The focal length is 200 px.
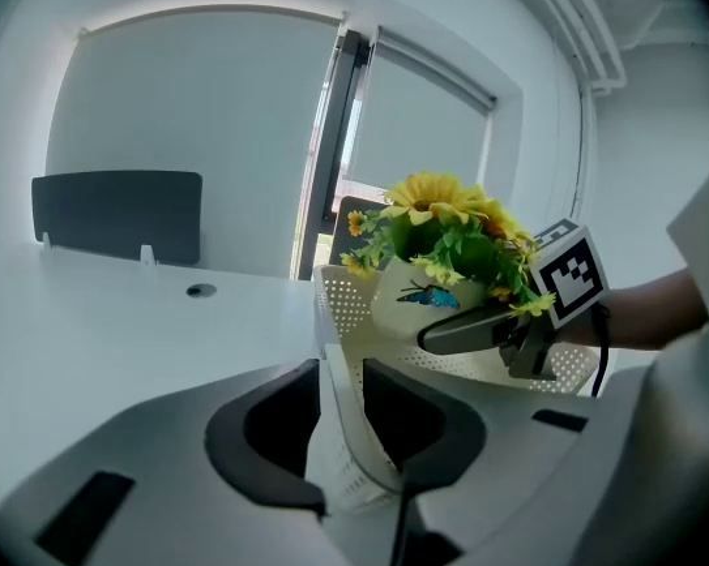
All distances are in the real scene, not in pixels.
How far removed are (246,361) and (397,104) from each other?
95.2 cm

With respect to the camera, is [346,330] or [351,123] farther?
[351,123]

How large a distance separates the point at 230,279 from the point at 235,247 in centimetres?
20.8

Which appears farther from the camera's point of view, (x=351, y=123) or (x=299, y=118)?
(x=351, y=123)

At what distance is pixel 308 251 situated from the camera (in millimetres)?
786

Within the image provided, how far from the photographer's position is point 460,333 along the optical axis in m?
0.161

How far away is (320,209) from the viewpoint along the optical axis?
0.731 metres

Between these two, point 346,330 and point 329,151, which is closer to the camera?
point 346,330

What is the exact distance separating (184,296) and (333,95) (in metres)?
0.824

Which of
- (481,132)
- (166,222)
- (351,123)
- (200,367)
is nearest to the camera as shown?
(200,367)

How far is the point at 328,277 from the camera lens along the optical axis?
0.266 m

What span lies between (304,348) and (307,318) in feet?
0.288

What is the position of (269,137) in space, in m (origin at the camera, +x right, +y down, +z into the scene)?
(-0.264, -0.456, 0.490)

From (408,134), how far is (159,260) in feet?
3.175

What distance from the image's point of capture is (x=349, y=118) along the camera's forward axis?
0.610 meters

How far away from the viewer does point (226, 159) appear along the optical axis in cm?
47.5

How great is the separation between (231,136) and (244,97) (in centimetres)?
13.9

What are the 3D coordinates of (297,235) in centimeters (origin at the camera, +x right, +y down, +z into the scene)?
(-20.1, -16.6, 65.7)

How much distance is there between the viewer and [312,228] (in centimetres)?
75.4

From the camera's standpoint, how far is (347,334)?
0.299 meters

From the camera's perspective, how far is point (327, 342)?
129mm

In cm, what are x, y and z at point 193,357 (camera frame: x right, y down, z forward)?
(-21.9, 10.9, 21.8)

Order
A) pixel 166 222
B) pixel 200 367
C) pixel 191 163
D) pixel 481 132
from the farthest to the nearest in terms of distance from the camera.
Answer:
pixel 481 132, pixel 191 163, pixel 166 222, pixel 200 367
